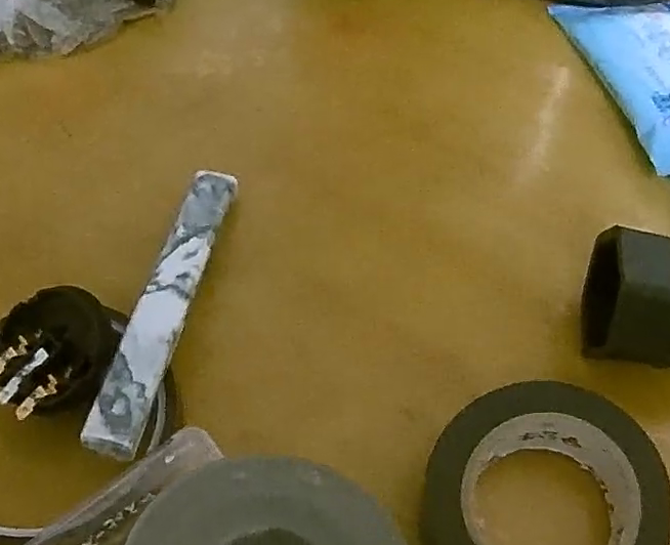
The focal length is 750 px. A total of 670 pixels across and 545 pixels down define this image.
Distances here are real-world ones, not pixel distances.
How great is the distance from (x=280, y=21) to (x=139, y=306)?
0.606 ft

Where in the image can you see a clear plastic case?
(103, 519)

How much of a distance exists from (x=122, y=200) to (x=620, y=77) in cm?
21.4

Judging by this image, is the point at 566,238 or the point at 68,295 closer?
the point at 68,295

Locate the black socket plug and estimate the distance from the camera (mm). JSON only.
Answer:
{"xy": [48, 350], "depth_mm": 222}

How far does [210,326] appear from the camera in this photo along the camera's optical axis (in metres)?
0.254

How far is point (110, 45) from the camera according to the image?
13.92 inches

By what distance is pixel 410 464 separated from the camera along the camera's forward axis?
0.223 m

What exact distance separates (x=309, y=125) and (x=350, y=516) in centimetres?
21.2

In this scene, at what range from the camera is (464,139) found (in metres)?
0.306

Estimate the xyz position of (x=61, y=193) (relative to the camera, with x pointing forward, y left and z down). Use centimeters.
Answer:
(29.4, 10.8, -3.4)

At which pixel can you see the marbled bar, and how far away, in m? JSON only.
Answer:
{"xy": [162, 315], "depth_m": 0.234}

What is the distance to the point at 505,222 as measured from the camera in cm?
27.9

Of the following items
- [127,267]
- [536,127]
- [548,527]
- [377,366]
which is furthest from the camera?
[536,127]

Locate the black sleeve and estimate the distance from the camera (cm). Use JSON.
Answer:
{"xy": [664, 315], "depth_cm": 21.3}

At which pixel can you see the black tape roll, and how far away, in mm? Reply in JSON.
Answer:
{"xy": [550, 484], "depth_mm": 218}

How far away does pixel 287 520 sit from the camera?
125 millimetres

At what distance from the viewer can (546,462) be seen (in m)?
0.222

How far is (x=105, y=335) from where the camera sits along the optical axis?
0.223m

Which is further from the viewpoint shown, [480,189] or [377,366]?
[480,189]

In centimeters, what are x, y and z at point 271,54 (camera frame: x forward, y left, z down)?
(34.2, 2.7, -10.0)
